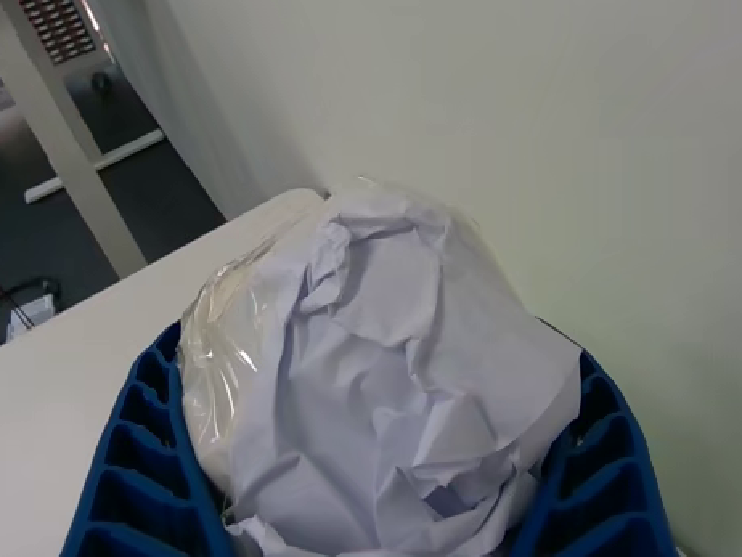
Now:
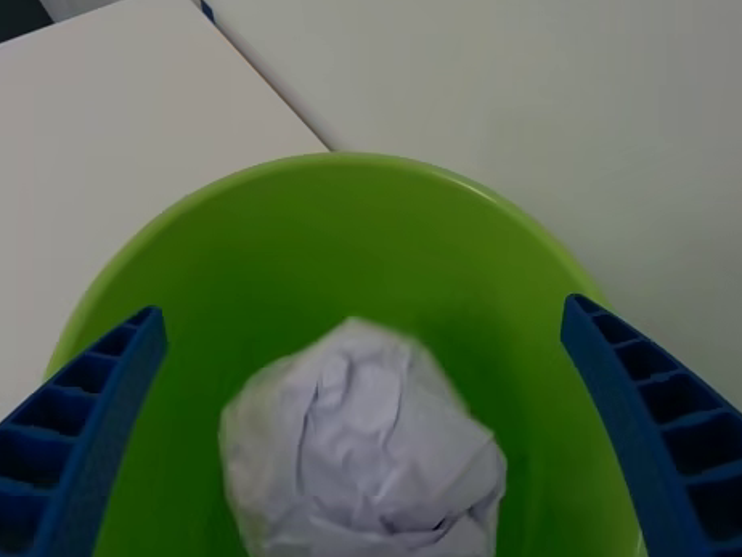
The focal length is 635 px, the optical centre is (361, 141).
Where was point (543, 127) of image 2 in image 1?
[565, 272]
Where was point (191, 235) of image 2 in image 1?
hidden
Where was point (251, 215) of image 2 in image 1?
hidden
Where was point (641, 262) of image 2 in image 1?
[662, 374]
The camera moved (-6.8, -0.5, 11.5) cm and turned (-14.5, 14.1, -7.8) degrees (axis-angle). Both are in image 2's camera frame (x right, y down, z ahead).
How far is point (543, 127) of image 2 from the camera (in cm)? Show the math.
In image 1: (565, 272)
Lens distortion: small
Corrected for the turn = (565, 272) rotated by (14.5, -14.1, 7.8) degrees = (392, 121)
Parallax in x = 392 − 543 = -151 px
Pixels from centre = 392 − 361 = 31 px
Depth = (focal length × move right − pixels from centre × move ahead) ÷ parallax = (635 × (-6.8) − 31 × 11.5) ÷ (-151) = (-4318 − 356.5) ÷ (-151) = -4674.5 ÷ (-151) = 31.0 cm
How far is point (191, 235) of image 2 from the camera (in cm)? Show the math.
In image 1: hidden, so can't triangulate
Depth ≈ 21.2 cm
